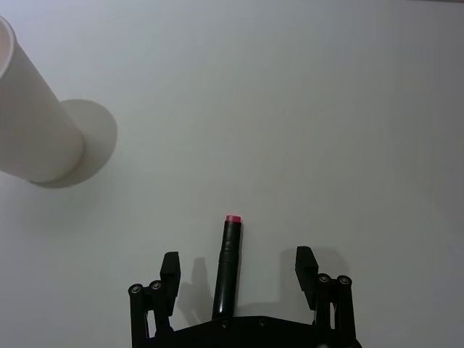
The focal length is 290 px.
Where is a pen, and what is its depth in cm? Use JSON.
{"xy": [226, 264], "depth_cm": 21.1}
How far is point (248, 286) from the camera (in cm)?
21.9
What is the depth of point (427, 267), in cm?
22.4
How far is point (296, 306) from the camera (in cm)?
21.4
